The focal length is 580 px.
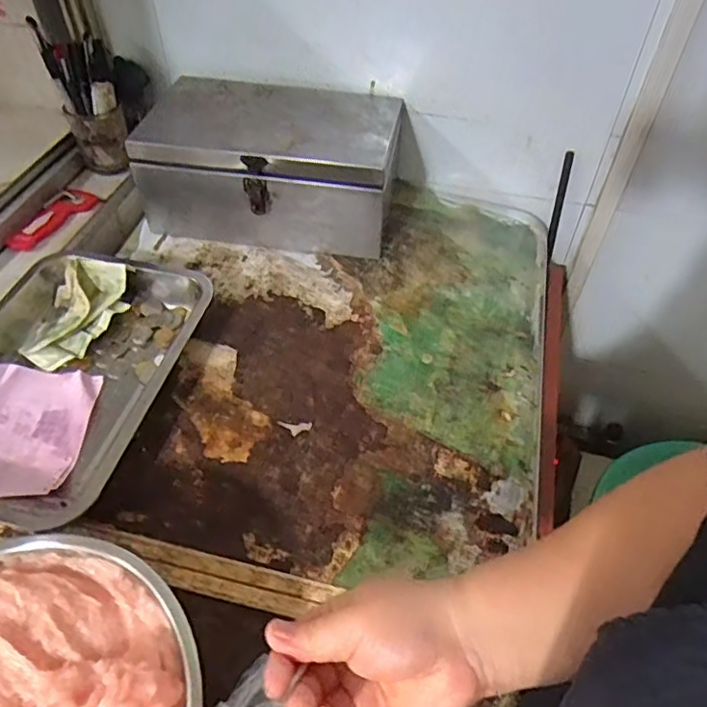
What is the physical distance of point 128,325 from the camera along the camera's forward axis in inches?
25.57

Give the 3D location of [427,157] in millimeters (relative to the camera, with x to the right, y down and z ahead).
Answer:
(103, -274, 816)

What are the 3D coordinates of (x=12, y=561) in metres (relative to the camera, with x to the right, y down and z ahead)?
(-0.231, 0.140, 0.396)

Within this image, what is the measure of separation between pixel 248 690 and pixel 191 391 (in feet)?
0.99

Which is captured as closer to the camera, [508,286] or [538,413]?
[538,413]

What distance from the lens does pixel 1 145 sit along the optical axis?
2.752 ft

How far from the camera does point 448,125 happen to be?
0.78 m

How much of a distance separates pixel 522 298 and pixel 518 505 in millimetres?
276

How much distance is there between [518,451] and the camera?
0.57 m

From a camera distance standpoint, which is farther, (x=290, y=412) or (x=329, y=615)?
(x=290, y=412)

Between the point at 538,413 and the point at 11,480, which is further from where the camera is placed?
the point at 538,413

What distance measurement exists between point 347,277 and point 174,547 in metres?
0.37

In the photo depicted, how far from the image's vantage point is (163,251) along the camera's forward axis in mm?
741

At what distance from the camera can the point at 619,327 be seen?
0.96 meters

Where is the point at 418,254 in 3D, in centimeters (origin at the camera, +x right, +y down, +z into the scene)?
(8.3, -12.6, 74.4)

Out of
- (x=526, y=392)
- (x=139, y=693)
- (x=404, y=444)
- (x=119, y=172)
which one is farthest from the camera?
(x=119, y=172)

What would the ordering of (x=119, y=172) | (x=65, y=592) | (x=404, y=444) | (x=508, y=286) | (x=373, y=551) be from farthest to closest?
(x=119, y=172), (x=508, y=286), (x=404, y=444), (x=373, y=551), (x=65, y=592)

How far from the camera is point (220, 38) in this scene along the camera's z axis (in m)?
0.76

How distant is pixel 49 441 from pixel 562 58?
2.902 ft

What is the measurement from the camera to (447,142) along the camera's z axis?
0.80 m

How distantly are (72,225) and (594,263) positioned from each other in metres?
0.73

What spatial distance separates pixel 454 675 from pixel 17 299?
582 millimetres

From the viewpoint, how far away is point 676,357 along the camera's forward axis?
3.181 ft
